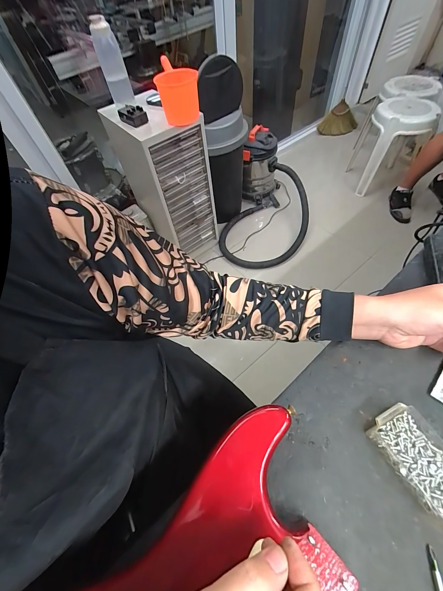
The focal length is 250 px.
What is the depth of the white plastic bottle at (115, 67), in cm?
95.5
